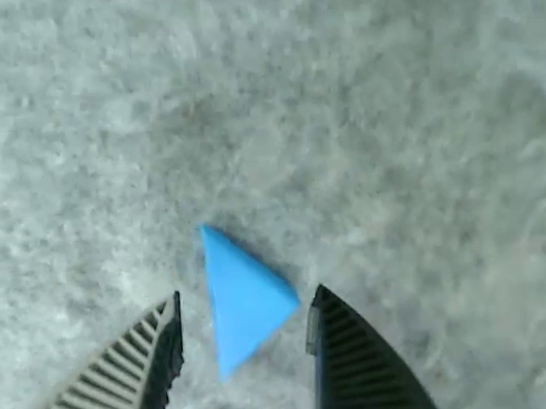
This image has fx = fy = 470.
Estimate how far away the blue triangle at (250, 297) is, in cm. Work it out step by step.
True size: about 2.3 cm
Opposite edges: (210, 303), (295, 291)
Apparent size = sqrt((295 - 210)^2 + (303 - 291)^2) = 86 px
Distance = focal length * true size / apparent size = 470 * 2.3 / 86 = 12.6 cm
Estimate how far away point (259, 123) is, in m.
0.116
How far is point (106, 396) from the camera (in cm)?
8.9
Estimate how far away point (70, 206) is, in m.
0.118
